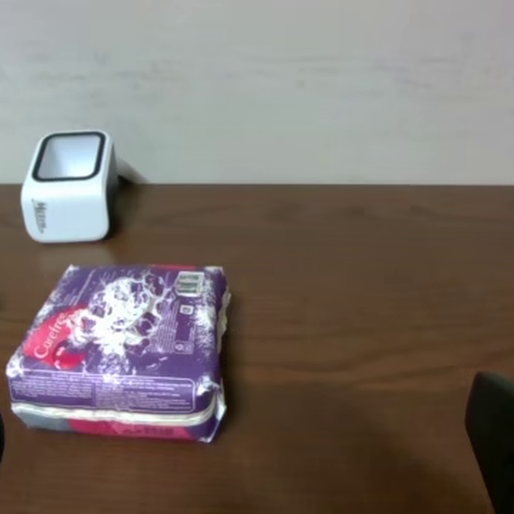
1. how much distance between gripper fingers and the white scanner
Give it in centimetres.
41.5cm.
